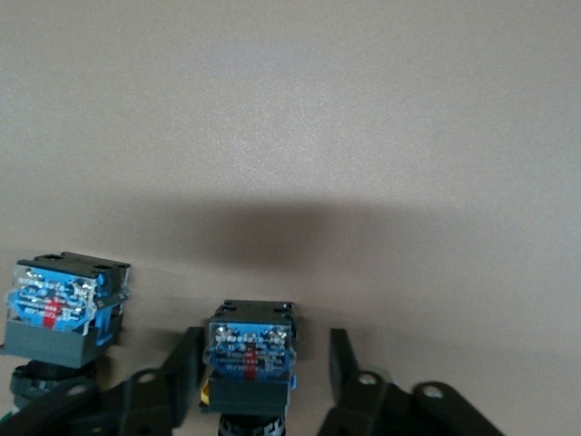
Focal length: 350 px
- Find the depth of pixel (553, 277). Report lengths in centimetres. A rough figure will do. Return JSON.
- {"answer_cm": 16}
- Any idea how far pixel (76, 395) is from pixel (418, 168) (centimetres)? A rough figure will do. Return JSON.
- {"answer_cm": 15}
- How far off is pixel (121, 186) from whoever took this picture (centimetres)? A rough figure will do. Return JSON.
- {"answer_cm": 16}
